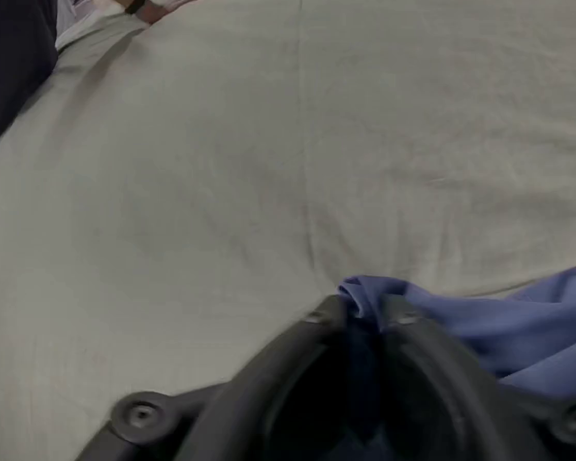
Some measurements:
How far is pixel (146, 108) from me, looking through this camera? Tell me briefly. Pixel (146, 108) appears at a camera distance of 21.2 cm.
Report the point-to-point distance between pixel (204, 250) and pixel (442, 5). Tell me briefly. Taking depth into account, pixel (204, 250) and pixel (442, 5) are 28.6 cm apart.
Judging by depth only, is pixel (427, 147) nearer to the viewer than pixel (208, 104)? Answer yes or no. Yes.
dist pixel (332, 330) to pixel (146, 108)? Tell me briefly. The Euclidean distance from pixel (332, 330) to pixel (146, 108) measures 21.7 cm.
